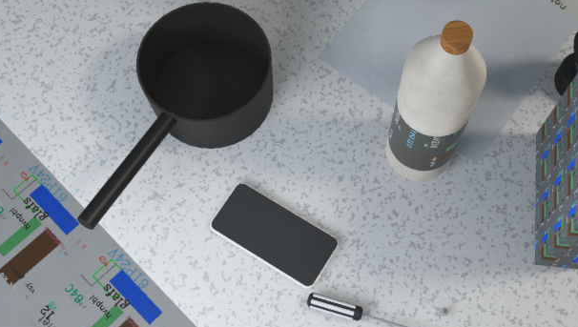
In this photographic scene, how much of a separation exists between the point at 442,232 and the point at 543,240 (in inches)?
4.97

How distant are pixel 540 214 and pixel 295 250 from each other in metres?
0.31

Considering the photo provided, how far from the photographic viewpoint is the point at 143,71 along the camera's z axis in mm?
1026

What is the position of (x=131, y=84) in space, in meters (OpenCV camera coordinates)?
(-0.216, -0.109, 1.096)

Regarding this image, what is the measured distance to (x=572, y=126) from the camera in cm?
88.0

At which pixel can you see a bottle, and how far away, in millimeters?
[435, 102], 814 millimeters

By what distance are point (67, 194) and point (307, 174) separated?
88.5 cm

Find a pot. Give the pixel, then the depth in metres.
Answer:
(196,83), 1.089 metres

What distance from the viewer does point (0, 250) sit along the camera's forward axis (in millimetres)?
1724

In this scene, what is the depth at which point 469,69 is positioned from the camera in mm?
791

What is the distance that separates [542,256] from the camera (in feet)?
3.14

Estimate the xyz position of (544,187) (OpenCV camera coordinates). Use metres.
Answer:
(0.321, 0.030, 0.981)

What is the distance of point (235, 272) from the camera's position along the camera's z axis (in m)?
1.00

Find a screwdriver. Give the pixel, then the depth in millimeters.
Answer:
(344, 309), 960 millimeters

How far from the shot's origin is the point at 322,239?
1.00m

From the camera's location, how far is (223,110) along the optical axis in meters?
1.07
